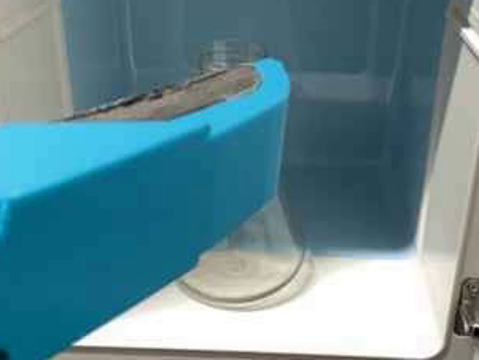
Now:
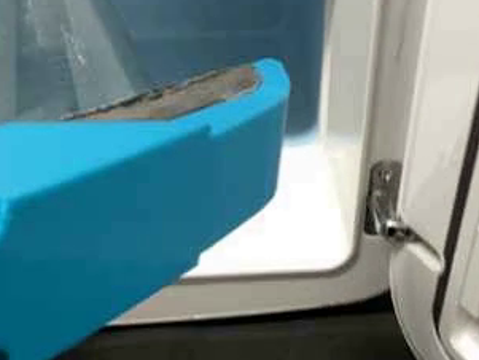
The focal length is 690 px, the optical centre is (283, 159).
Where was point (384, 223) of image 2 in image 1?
[471, 325]
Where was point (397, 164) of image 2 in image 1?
out of view
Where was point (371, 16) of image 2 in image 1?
[467, 170]
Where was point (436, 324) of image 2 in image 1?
out of view
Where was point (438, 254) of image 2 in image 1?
out of view
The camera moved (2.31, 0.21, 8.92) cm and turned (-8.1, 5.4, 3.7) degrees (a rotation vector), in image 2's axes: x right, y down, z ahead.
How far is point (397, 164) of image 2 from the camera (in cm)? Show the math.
Match in image 1: out of view, so can't triangulate
Depth by eye ≈ 24.5 cm
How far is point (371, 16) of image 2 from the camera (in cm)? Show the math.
Match in image 1: (467, 170)
Lens distortion: small
Corrected for the turn = (467, 170) rotated by (8.1, -5.4, -3.7) degrees = (397, 63)
Parallax in y = 63 - 16 = 47 px
Pixels from centre = 63 - 159 = -96 px
Depth = (focal length × move down - pixels from centre × move ahead) / parallax = (690 × 0.21 - (-96) × 8.92) / 47 = (144.9 - (-856.32)) / 47 = 1001.22 / 47 = 21.3 cm
